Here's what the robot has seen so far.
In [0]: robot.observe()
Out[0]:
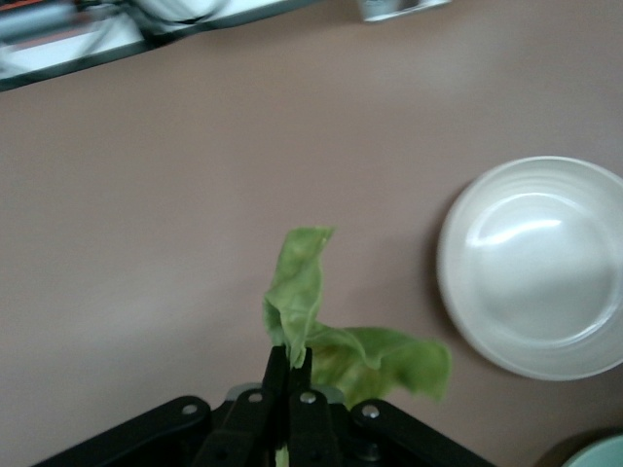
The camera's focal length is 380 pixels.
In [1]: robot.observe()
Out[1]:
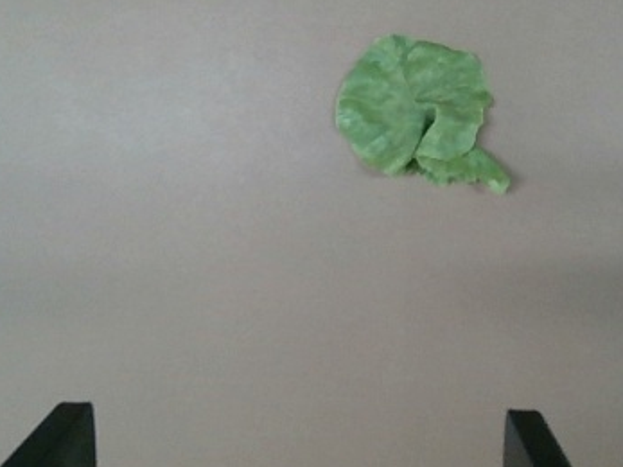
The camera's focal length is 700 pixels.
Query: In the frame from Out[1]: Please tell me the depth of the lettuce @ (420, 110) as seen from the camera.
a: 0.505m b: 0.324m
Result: a
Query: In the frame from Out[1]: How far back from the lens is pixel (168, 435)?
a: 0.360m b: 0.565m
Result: b
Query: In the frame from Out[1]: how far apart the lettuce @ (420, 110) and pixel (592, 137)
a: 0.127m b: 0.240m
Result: a
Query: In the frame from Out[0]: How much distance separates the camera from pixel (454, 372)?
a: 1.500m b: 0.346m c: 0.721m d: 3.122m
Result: b
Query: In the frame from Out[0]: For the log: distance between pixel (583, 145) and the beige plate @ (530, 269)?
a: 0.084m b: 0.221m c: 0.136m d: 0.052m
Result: c
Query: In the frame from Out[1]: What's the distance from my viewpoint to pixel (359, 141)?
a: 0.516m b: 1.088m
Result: a
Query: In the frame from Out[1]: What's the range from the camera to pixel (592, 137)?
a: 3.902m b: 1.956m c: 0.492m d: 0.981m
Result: c
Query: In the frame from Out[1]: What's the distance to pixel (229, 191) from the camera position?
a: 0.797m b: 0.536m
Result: b
